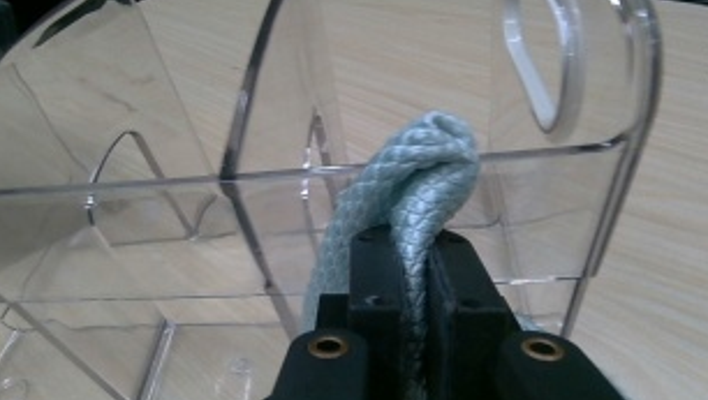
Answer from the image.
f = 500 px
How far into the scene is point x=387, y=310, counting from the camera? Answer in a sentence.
The depth of point x=387, y=310 is 74 mm.

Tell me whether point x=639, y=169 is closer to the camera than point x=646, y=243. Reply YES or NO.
NO

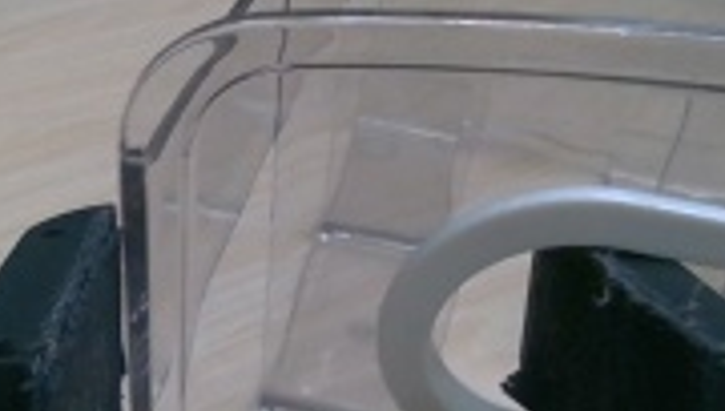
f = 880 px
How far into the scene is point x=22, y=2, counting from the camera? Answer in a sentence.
The depth of point x=22, y=2 is 412 mm.

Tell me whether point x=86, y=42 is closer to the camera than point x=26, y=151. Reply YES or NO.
NO

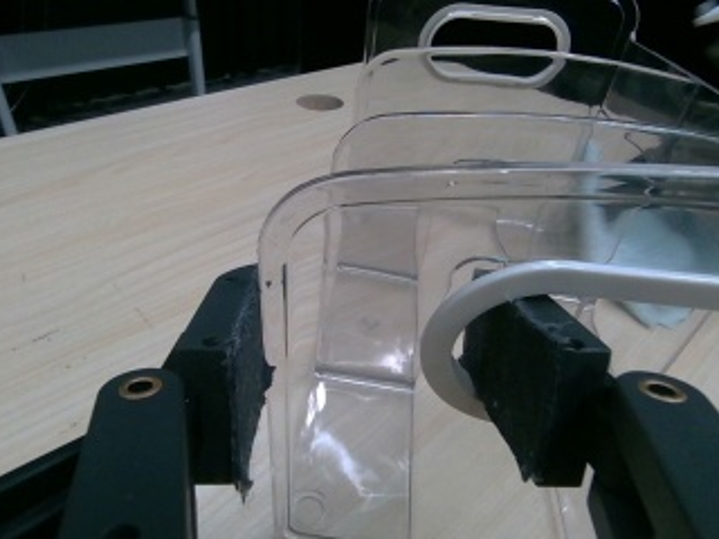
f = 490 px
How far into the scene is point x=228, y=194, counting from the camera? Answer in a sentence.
The depth of point x=228, y=194 is 350 mm.

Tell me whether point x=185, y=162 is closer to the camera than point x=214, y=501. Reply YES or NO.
NO

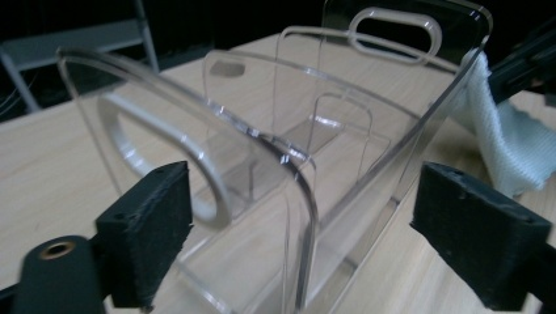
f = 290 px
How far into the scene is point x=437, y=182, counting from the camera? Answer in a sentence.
The depth of point x=437, y=182 is 86 mm.

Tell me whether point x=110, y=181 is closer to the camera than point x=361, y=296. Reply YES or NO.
NO

